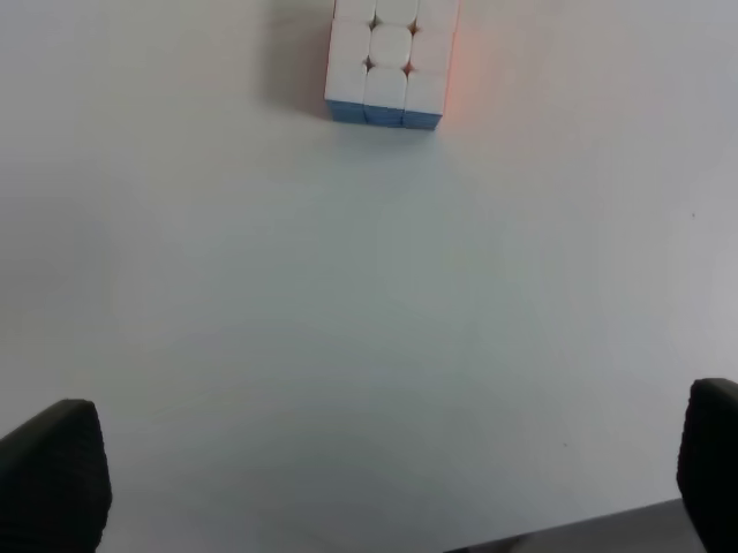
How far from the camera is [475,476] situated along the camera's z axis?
1.271 feet

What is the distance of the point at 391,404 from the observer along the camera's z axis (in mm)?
386

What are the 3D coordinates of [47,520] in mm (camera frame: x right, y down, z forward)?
(-46, 34, 101)

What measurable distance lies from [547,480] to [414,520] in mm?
76

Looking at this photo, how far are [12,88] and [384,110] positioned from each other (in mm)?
202

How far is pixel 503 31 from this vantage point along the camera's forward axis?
0.373 metres

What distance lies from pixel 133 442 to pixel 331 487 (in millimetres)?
111

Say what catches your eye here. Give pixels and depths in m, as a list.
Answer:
- cube (388, 63): 0.320 m

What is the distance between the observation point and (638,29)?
37.3 cm

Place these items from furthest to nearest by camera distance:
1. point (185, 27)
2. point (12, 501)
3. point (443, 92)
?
point (185, 27)
point (443, 92)
point (12, 501)

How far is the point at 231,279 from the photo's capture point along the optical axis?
382 millimetres

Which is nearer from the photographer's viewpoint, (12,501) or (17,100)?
(12,501)

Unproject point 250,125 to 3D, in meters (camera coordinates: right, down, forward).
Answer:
(-0.065, -0.082, 0.377)

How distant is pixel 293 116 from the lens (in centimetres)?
37.6

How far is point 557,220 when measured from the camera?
0.380 meters

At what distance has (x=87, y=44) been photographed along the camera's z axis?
1.222 feet

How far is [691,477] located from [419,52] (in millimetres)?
245

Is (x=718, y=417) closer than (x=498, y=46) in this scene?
Yes
